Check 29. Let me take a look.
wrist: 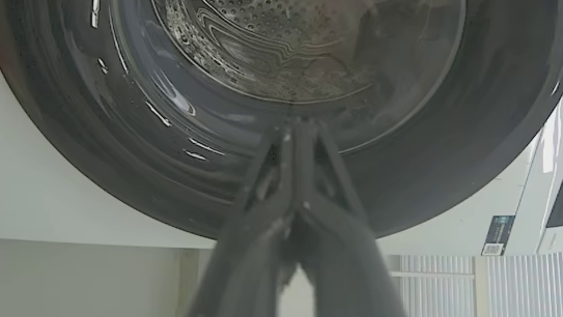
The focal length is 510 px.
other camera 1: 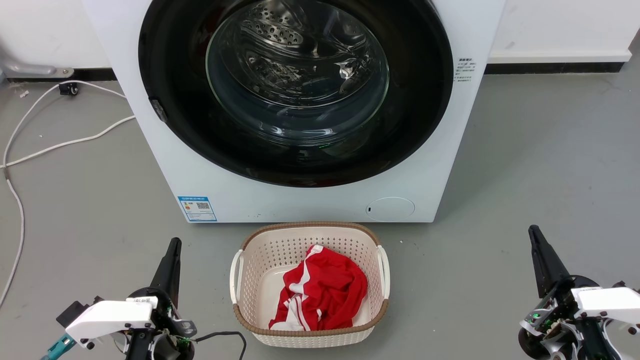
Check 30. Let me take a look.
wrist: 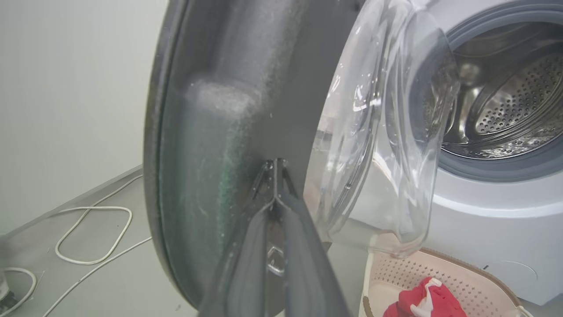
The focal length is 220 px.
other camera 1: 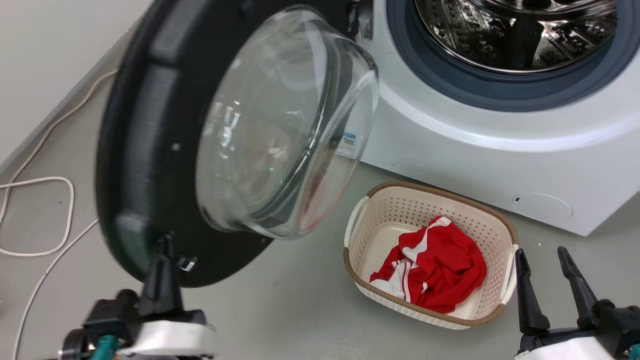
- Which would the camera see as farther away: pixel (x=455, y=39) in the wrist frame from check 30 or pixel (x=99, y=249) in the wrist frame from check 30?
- Pixel (x=99, y=249) in the wrist frame from check 30.
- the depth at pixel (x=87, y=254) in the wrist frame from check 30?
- About 63.0 cm.
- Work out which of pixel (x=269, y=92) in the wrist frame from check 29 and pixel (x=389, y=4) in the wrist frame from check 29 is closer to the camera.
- Pixel (x=389, y=4) in the wrist frame from check 29.
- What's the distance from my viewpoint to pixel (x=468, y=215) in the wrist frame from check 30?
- About 48.6 cm.
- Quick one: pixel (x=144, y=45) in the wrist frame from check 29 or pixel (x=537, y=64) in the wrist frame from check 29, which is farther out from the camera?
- Pixel (x=144, y=45) in the wrist frame from check 29.
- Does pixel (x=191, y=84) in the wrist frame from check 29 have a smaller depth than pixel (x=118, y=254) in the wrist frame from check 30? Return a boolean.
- True
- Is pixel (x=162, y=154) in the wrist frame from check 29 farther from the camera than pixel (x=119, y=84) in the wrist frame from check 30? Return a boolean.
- False
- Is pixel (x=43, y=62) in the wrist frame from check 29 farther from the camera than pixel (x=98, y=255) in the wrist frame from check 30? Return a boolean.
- False
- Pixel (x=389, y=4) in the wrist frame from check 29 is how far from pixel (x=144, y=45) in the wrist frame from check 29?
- About 23.8 cm.
